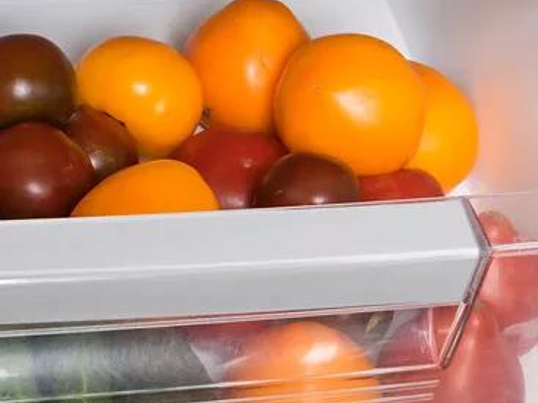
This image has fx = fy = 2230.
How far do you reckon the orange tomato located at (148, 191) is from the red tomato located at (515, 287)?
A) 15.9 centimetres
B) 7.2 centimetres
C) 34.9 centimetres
A
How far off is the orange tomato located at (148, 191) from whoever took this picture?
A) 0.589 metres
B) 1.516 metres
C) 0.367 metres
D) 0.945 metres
D
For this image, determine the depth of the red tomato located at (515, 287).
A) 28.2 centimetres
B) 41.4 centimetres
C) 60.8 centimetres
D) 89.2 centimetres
D
